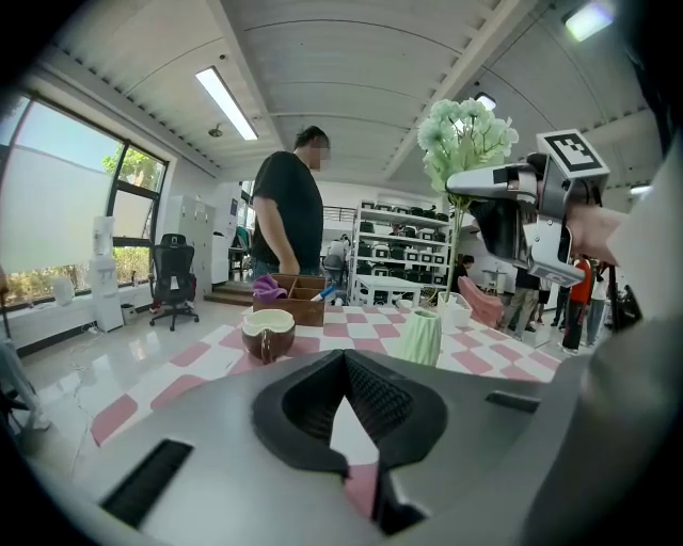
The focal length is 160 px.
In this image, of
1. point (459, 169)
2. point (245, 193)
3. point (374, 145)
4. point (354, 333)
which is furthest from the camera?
point (245, 193)

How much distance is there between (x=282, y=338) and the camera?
9.85 inches

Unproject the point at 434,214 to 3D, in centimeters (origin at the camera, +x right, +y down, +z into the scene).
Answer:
(186.8, -115.7, 285.8)

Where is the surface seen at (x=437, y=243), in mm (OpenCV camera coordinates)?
(1866, -566, 2851)

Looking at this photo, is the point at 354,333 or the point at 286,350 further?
the point at 354,333

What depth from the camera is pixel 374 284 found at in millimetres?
1562

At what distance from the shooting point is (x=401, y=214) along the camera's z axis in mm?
2757

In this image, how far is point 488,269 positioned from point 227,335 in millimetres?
6997

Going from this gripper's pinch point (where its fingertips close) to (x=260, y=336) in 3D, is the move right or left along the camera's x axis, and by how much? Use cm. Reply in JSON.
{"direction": "left", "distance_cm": 13.5}

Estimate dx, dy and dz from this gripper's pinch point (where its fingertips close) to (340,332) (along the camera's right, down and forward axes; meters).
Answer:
(-0.009, 0.096, 0.279)

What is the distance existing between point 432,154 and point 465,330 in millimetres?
481

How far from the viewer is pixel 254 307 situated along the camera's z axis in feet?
1.28

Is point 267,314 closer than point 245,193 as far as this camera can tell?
Yes

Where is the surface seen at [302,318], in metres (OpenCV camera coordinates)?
(-0.100, 0.119, 0.402)

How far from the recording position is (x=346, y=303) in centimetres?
309.7

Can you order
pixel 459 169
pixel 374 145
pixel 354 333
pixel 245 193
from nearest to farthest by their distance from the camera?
pixel 459 169, pixel 354 333, pixel 374 145, pixel 245 193

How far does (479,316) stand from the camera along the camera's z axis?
172.5 cm

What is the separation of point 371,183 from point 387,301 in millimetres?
2428

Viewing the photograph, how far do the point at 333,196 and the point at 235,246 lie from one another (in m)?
4.57

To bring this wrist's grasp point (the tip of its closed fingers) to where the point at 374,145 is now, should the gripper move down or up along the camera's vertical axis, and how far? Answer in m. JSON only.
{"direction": "up", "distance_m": 2.164}

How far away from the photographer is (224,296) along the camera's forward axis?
102.24 inches

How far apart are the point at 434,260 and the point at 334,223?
5275mm

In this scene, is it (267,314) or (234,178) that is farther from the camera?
(234,178)

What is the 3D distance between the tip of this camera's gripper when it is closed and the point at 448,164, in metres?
0.24

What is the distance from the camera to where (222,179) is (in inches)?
113.06

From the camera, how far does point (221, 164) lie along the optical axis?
264.8 centimetres

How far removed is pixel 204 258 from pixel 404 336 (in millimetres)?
3517
